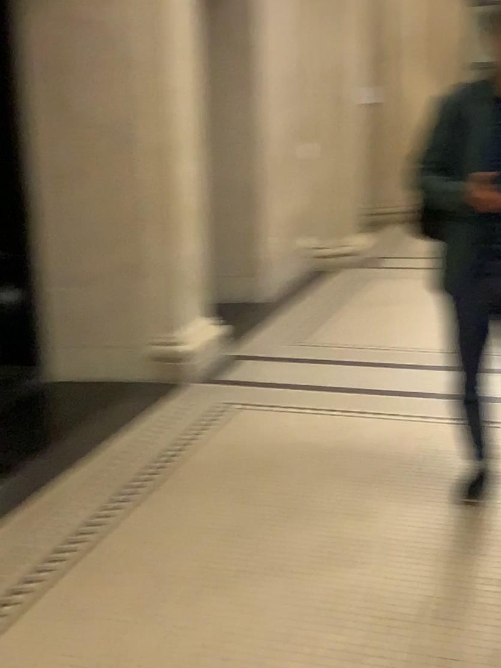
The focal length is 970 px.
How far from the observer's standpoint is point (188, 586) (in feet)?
10.5

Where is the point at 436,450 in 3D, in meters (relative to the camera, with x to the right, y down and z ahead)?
(0.85, 0.53, 4.44)

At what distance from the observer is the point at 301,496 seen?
3941 mm

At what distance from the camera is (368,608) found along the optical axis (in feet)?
9.86

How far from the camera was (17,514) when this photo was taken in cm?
377

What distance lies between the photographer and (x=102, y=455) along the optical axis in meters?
4.42

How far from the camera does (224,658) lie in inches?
107

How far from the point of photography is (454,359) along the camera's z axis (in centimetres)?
377

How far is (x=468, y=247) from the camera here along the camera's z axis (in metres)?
3.52

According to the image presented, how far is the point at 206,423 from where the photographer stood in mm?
4862

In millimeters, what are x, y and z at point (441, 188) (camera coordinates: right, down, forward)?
(680, -517, 3508)
